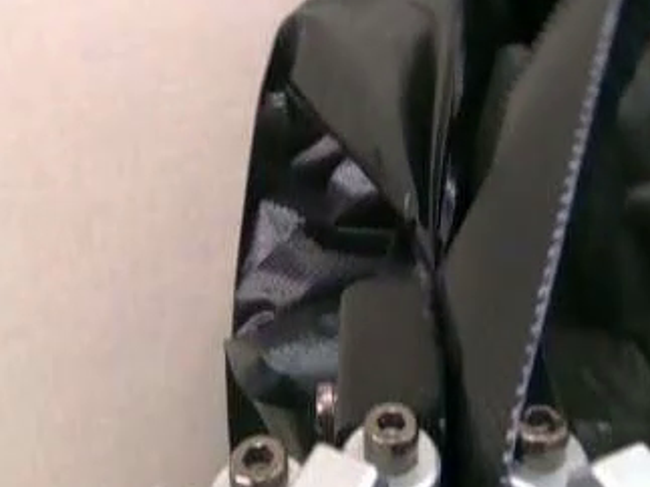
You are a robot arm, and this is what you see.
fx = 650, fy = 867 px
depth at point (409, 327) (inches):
4.5
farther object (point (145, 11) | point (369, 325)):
point (145, 11)
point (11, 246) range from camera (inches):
9.8
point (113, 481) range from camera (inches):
10.5
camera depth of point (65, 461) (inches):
10.2
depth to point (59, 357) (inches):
10.1
